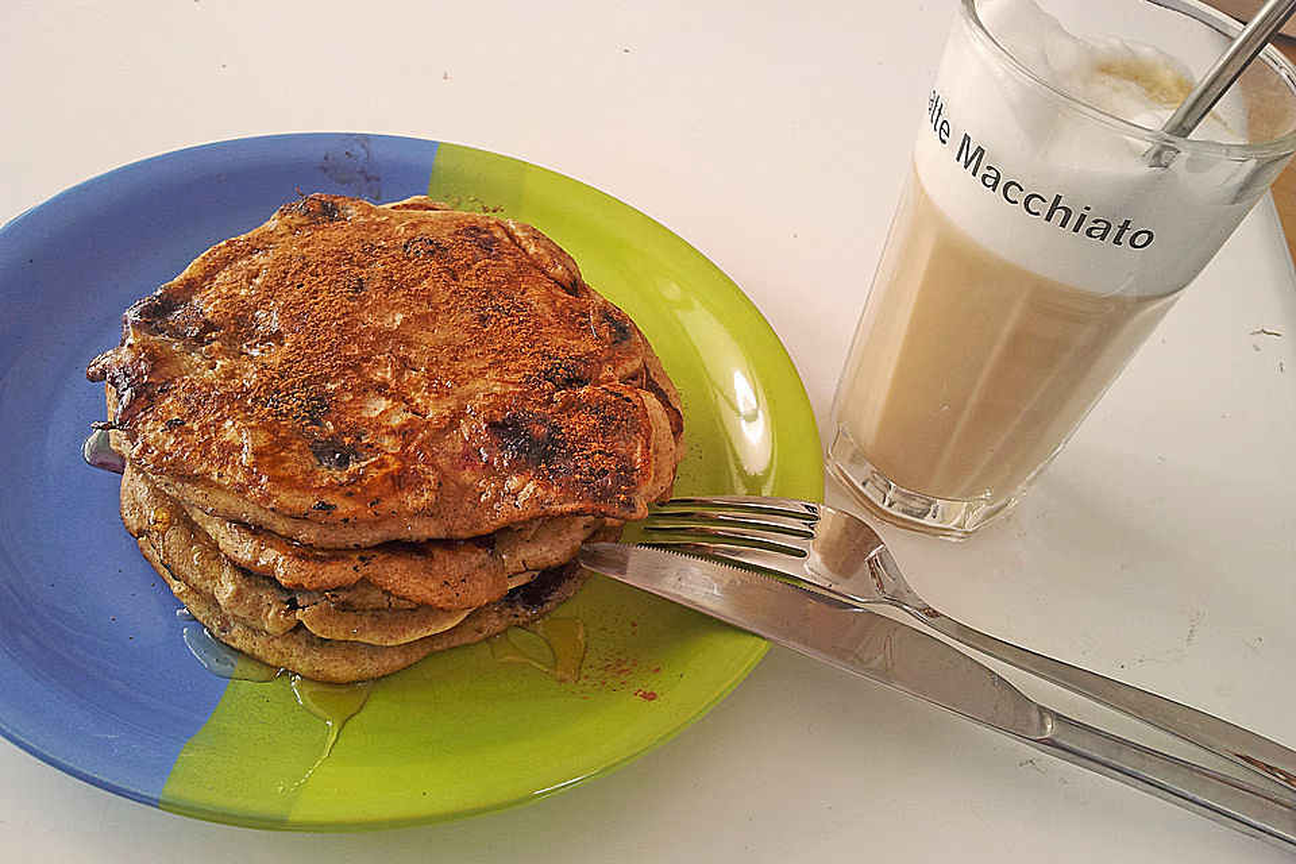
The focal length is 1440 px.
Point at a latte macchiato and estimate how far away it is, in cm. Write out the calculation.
Pixel: (976, 361)
Edges: (841, 417), (1171, 296)
Apparent span = √((1171 - 841)² + (417 - 296)²) = 351 px
Physical span ≈ 8.8 cm
Depth = focal length × physical span / apparent span = 1440 × 8.8 / 351 = 36.1 cm
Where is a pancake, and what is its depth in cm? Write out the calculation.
Pixel: (392, 382)
Edges: (96, 362), (675, 398)
Apparent span = √((675 - 96)² + (398 - 362)²) = 580 px
Physical span ≈ 13.5 cm
Depth = focal length × physical span / apparent span = 1440 × 13.5 / 580 = 33.5 cm
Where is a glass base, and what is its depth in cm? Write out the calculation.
Pixel: (906, 498)
Edges: (828, 463), (979, 527)
Apparent span = √((979 - 828)² + (527 - 463)²) = 164 px
Physical span ≈ 4.5 cm
Depth = focal length × physical span / apparent span = 1440 × 4.5 / 164 = 39.5 cm
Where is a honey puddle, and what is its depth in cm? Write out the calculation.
Pixel: (262, 672)
Edges: (176, 616), (346, 722)
Apparent span = √((346 - 176)² + (722 - 616)²) = 200 px
Physical span ≈ 4.4 cm
Depth = focal length × physical span / apparent span = 1440 × 4.4 / 200 = 31.7 cm
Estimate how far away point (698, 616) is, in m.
0.34
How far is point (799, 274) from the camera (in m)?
0.46
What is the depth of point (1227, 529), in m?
0.40
